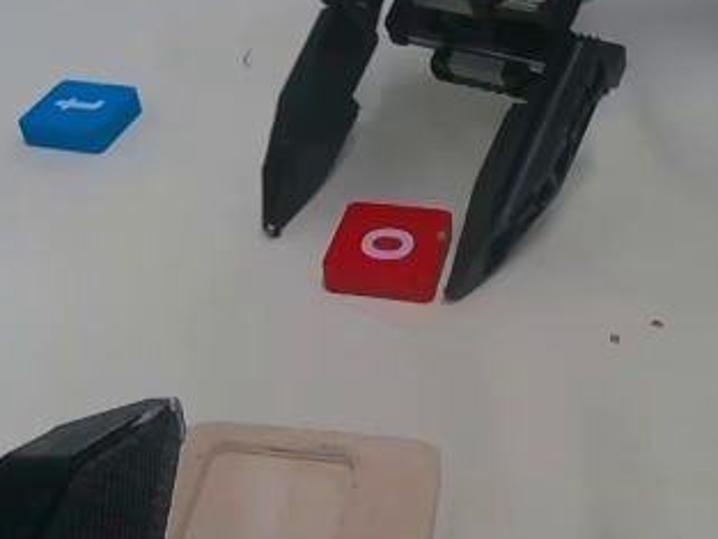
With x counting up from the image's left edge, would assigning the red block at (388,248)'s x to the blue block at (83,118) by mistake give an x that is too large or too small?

too large

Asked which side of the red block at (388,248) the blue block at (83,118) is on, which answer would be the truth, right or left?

left

